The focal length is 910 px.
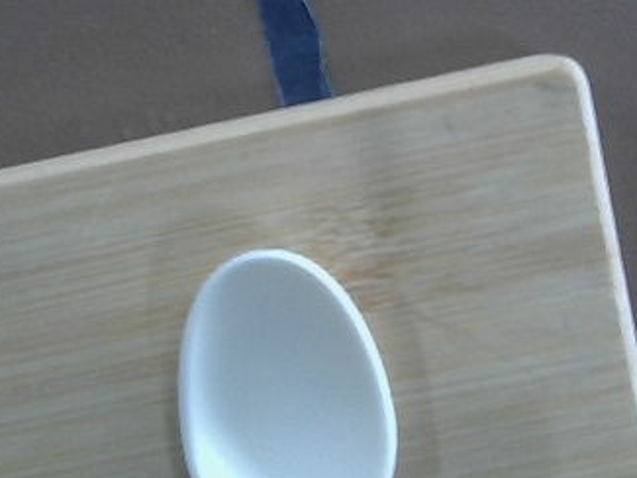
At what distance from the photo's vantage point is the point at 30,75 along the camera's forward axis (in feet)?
0.525

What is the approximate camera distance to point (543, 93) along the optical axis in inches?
5.69

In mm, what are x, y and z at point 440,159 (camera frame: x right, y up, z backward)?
(20, 13, -146)

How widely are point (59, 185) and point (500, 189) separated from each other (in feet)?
0.233

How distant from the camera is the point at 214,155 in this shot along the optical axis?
146 millimetres

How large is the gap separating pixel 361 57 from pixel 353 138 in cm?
2.1

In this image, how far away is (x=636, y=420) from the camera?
0.154m

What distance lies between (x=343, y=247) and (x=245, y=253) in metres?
0.016

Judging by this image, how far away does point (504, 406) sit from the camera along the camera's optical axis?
0.153 metres

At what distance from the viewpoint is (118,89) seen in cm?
16.0

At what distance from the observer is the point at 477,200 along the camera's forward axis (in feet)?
0.483

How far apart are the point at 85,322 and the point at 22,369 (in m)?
0.013

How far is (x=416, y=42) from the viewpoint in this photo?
158 mm

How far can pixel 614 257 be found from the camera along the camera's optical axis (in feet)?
0.490

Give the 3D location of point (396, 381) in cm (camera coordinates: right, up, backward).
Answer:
(1.3, -2.3, -15.2)

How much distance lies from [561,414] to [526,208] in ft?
0.115

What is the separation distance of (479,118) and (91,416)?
8.0cm

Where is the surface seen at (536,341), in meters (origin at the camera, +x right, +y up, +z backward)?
(0.036, -0.017, -0.151)
